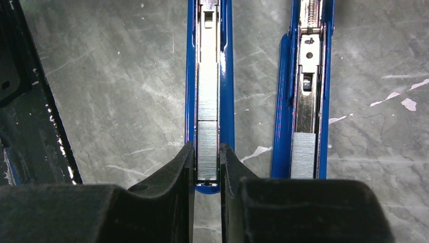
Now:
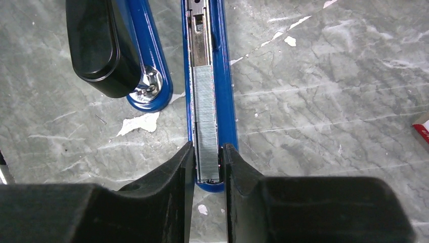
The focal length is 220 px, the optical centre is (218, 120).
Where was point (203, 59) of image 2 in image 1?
[310, 126]
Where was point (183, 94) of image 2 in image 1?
[271, 148]
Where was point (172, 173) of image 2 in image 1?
on the gripper
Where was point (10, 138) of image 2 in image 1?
[90, 165]
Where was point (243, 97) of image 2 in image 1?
[341, 161]
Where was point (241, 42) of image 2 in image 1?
[345, 99]
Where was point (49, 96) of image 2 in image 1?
[128, 129]
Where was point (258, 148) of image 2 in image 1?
hidden
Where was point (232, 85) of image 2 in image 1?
[330, 146]
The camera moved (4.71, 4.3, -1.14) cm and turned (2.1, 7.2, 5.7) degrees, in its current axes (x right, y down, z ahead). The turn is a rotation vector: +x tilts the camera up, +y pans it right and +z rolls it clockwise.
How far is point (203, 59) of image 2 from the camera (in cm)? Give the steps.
Same point in image 1: (310, 126)
Lens distortion: small
Without the rotation = (310, 126) rotated by (-2.1, -7.2, -5.7) degrees = (280, 126)
Disparity in x = 280 − 203 = 77 px
Pixels from centre = 280 − 218 = 62 px
Depth = (focal length × move right − pixels from centre × move ahead) ÷ disparity = (220 × 4.71 − 62 × (-1.14)) ÷ 77 = (1036.2 − (-70.68)) ÷ 77 = 1106.88 ÷ 77 = 14.4 cm
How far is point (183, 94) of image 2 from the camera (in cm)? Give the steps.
Same point in image 1: (271, 148)
Lens distortion: small
Without the rotation = (271, 148) rotated by (-2.1, -7.2, -5.7) degrees = (246, 152)
Disparity in x = 246 − 183 = 63 px
Pixels from centre = 246 − 218 = 28 px
Depth = (focal length × move right − pixels from centre × move ahead) ÷ disparity = (220 × 4.71 − 28 × (-1.14)) ÷ 63 = (1036.2 − (-31.92)) ÷ 63 = 1068.12 ÷ 63 = 17.0 cm
